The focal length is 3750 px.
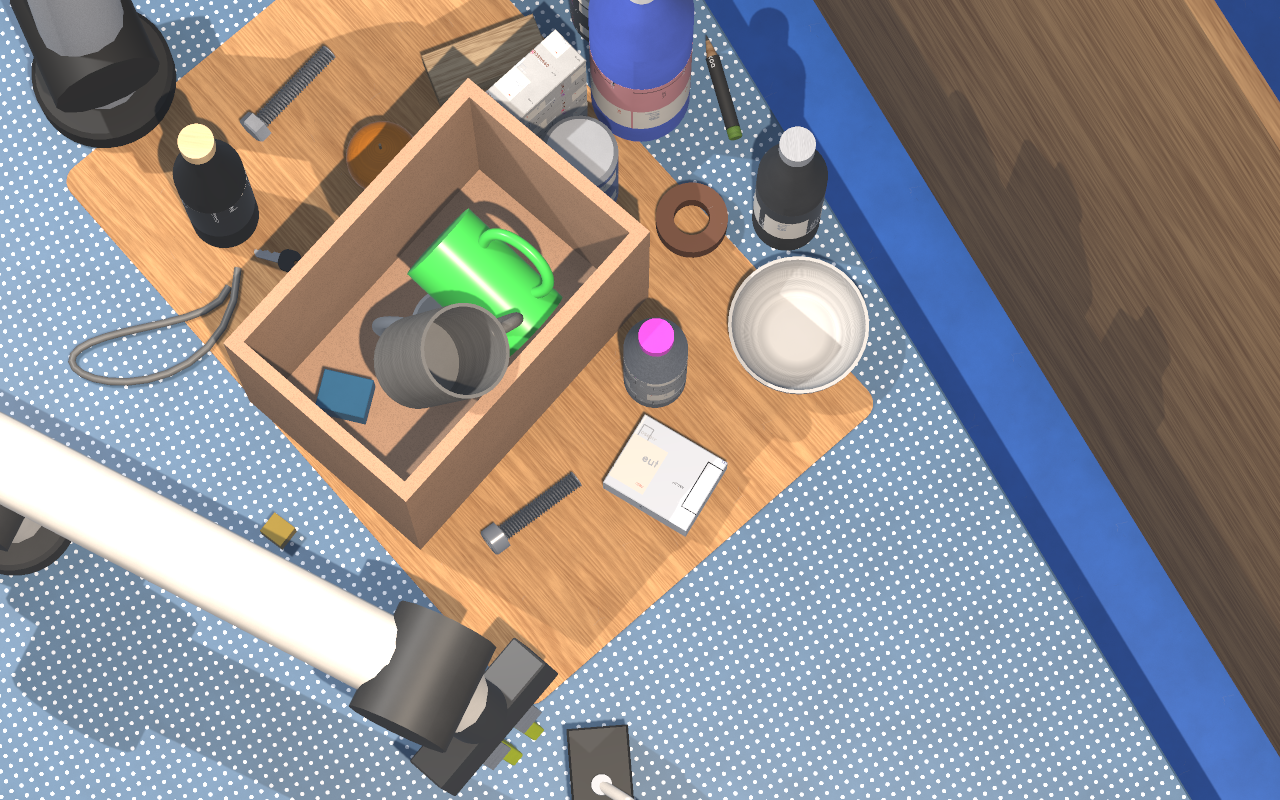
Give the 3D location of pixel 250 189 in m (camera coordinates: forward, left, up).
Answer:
(3.229, 0.335, 0.181)

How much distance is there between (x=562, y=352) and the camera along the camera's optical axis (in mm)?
3135

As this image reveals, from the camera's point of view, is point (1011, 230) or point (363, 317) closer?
point (363, 317)

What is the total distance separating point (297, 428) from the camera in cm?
316.8

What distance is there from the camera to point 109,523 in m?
2.836

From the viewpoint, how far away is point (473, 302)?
311.8 cm

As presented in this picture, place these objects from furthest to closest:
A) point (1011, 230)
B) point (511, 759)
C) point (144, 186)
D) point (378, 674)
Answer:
point (1011, 230)
point (144, 186)
point (511, 759)
point (378, 674)

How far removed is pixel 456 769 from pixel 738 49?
128.3 cm

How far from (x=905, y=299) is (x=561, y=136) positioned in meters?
0.880

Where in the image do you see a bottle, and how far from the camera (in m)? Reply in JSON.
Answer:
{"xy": [655, 362], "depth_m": 3.144}

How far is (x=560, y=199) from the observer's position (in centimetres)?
316.7

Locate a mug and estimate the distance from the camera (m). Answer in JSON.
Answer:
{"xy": [488, 274], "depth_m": 3.114}

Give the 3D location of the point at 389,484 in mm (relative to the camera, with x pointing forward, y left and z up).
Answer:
(3030, 202, -68)

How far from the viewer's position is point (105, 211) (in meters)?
3.306

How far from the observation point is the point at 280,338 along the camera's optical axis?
10.332 ft

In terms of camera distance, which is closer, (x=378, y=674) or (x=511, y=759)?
(x=378, y=674)

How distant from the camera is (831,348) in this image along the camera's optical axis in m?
3.277

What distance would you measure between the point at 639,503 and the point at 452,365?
217mm

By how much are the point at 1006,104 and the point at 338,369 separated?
27.76 inches
